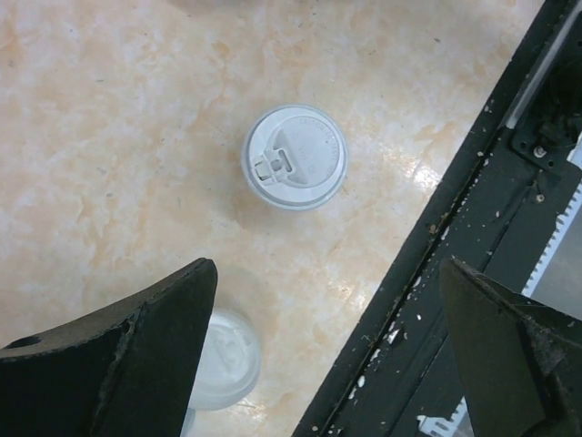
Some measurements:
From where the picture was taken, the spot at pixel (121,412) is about 8.6 cm away.
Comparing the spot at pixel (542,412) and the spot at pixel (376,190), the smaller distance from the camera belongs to the spot at pixel (542,412).
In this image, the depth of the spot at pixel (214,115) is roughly 42.1 cm.
